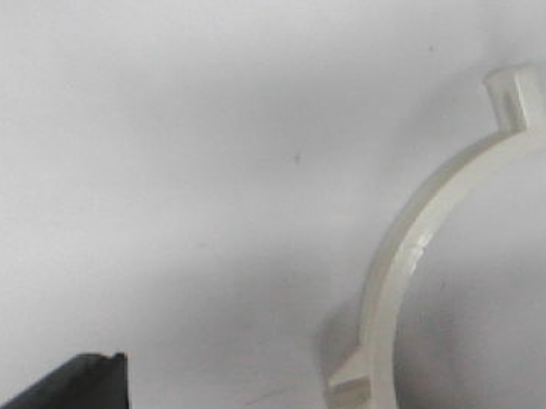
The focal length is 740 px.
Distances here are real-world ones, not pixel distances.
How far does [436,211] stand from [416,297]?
2.7cm

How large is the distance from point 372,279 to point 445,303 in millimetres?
22

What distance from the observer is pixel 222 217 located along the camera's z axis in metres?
0.202

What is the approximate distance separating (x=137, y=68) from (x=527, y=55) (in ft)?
0.341

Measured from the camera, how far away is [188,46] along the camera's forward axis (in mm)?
199

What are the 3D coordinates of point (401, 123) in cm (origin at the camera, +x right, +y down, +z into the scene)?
(3.5, -2.2, 20.0)

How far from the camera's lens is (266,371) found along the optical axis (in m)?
0.204

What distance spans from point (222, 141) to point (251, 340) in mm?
54

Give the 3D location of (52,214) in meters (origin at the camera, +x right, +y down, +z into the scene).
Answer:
(-0.057, 0.003, 0.202)

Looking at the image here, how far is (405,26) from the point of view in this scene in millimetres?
199

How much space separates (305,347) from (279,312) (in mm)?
12

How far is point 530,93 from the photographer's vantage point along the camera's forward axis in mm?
199

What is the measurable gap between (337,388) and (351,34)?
95 millimetres

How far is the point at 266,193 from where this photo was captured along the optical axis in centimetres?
20.1

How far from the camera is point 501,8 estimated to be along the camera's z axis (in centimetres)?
19.8

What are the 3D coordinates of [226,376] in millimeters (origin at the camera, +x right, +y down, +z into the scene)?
(-13, 47, 204)

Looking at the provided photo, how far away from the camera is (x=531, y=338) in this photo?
20.3 cm

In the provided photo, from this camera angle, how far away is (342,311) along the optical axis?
0.666ft
